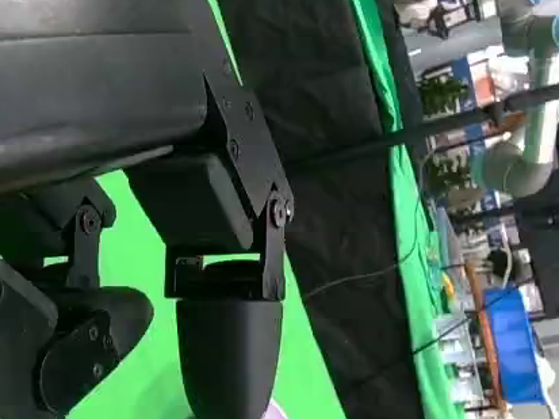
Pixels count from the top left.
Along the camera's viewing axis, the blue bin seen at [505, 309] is 112.2 cm out.
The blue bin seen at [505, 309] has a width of 7.3 cm.
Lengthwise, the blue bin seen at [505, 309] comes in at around 23.9 cm.
